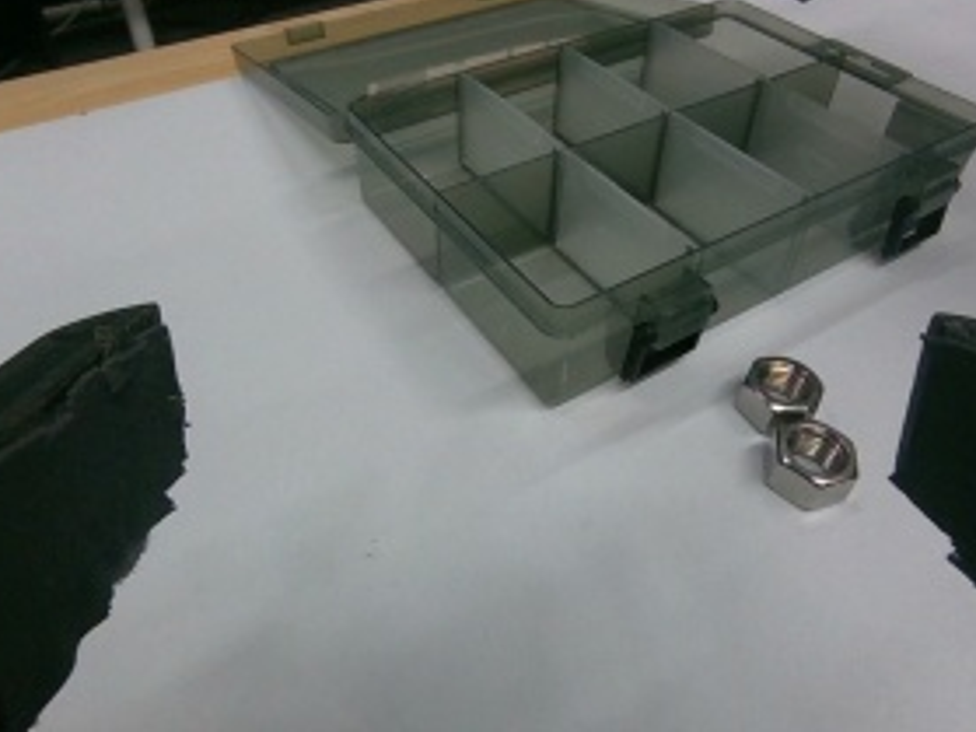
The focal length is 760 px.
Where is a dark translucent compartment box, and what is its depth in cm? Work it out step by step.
Position in the image: (641, 166)
Edges: (412, 251), (969, 101)
Apparent size = √((969 − 412)² + (251 − 101)²) = 577 px
Real size ≈ 20.7 cm
Distance = focal length × real size / apparent size = 760 × 20.7 / 577 = 27.3 cm
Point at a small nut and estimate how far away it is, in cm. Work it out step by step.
Position in the image: (781, 390)
Edges: (761, 432), (797, 360)
Apparent size = √((797 − 761)² + (432 − 360)²) = 80 px
Real size ≈ 2.3 cm
Distance = focal length × real size / apparent size = 760 × 2.3 / 80 = 21.8 cm
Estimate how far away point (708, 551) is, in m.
0.192
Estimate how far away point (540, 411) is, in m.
0.224
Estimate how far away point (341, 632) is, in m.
0.177
